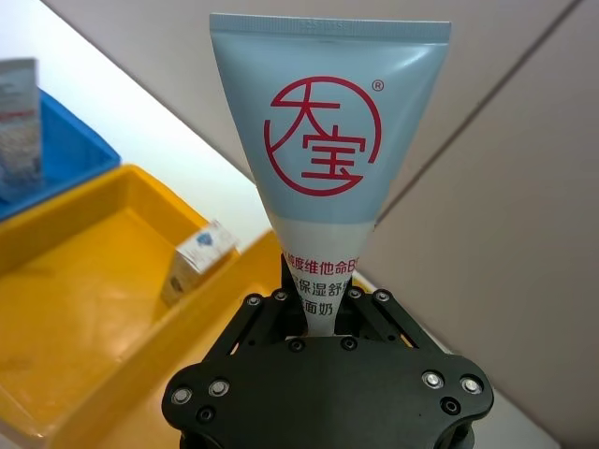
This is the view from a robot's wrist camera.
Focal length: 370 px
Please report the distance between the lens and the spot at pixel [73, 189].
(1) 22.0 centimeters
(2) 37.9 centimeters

2

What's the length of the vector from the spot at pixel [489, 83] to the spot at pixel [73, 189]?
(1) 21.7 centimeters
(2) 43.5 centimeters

2

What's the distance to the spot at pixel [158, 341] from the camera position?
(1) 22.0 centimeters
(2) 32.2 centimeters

2

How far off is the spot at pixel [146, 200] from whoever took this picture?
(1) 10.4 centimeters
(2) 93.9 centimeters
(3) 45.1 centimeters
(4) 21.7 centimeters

3

